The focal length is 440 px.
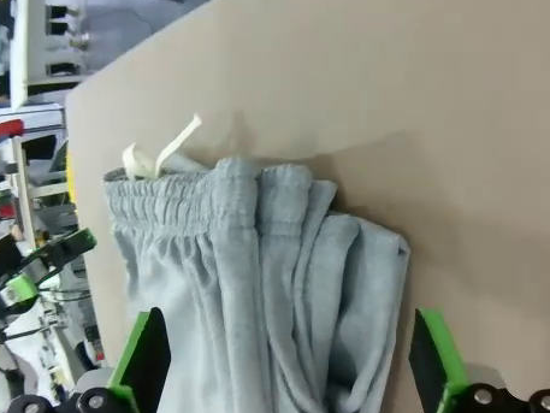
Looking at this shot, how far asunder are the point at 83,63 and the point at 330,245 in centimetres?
405.4

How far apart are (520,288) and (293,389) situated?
12.4cm

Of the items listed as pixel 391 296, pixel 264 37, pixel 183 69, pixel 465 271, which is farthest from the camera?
pixel 183 69

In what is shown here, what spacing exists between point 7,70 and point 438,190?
3.831 m

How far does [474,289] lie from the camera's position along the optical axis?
17.3cm

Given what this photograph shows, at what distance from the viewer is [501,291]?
0.162 metres

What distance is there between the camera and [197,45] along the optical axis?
0.320m

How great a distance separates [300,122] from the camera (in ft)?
0.795

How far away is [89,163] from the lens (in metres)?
0.641

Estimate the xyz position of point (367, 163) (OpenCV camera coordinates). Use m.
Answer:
(0.045, -0.021, 0.209)

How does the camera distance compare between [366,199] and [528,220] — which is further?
[366,199]

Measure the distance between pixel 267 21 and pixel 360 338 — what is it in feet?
0.629

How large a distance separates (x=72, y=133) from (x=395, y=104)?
68.7cm

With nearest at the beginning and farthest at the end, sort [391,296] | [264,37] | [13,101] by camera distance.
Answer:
[391,296] → [264,37] → [13,101]

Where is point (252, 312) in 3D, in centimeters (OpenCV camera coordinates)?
(-1.2, 5.4, 22.0)

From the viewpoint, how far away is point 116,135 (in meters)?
0.510

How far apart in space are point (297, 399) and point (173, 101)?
0.873ft

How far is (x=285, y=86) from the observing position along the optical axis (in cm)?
24.7

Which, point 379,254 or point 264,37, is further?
point 264,37

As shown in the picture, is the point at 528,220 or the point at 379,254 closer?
the point at 528,220

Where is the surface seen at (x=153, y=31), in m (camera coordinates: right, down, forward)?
(-0.742, -1.049, 2.426)

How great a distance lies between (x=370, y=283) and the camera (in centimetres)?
21.4

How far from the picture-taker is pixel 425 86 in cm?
17.5
